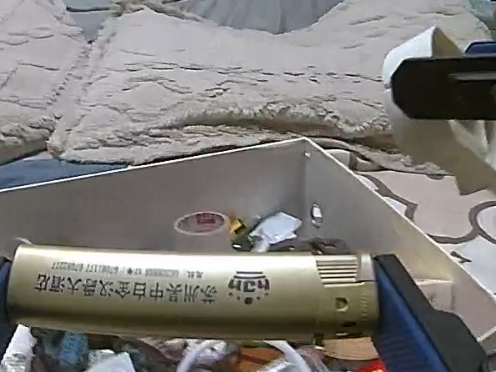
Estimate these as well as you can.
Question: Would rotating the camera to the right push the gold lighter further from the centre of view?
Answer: Yes

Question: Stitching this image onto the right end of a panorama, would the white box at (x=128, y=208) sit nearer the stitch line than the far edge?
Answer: Yes

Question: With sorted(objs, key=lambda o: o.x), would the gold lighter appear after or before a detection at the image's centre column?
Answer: Before

